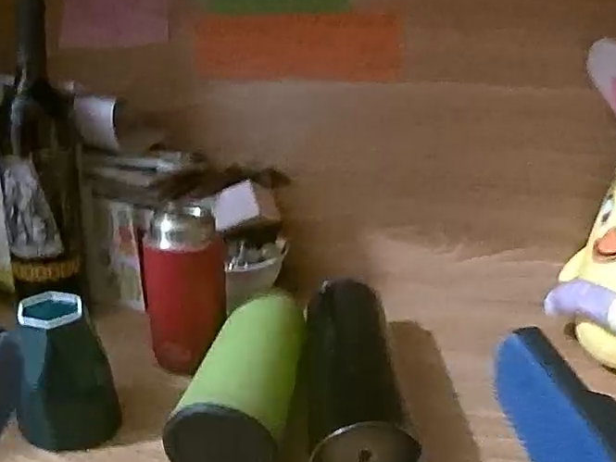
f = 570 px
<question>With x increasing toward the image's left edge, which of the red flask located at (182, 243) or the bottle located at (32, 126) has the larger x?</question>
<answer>the bottle</answer>
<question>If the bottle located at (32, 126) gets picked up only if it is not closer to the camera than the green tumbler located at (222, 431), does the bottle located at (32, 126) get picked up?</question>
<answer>yes</answer>
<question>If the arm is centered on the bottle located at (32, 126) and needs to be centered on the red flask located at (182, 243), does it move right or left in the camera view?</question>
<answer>right</answer>
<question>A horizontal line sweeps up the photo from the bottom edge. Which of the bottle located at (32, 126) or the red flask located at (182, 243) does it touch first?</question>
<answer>the red flask</answer>
